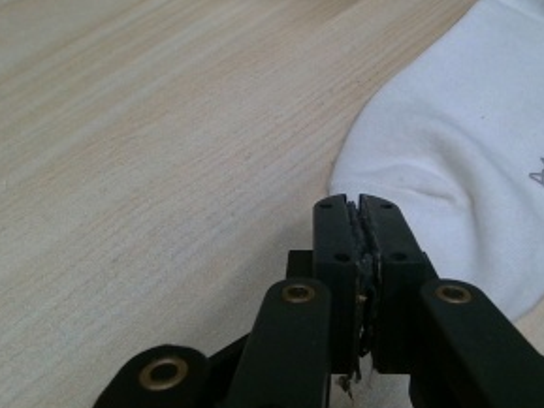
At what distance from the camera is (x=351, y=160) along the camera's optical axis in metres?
0.125

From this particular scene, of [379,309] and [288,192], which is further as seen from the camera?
[288,192]

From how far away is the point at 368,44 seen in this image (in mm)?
151

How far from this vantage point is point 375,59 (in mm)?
148

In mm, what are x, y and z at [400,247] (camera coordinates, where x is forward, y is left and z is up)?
(74, -24, -8)

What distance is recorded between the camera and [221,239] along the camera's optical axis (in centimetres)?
11.5

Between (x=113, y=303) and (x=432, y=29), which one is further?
(x=432, y=29)

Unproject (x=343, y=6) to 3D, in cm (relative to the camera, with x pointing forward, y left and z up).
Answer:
(16.0, -2.9, 7.8)

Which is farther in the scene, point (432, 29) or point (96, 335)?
point (432, 29)

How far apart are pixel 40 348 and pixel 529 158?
0.152m

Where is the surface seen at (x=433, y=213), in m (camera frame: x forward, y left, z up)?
(0.119, -0.049, -0.003)

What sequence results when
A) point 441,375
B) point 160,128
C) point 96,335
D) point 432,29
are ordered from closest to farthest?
1. point 441,375
2. point 96,335
3. point 160,128
4. point 432,29

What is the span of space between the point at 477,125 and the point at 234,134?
81mm

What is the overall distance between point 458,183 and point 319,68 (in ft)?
0.206

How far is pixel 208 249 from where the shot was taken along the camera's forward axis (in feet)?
0.374

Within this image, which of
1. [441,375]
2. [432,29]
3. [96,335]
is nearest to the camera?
[441,375]

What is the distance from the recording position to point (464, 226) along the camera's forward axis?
0.118 meters

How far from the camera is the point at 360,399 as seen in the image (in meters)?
0.097

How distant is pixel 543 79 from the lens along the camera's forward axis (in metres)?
0.142

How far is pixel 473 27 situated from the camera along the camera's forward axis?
0.155 meters

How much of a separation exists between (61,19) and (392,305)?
5.83 inches

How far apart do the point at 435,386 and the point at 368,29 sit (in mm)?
136

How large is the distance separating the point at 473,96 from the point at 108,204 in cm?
12.3
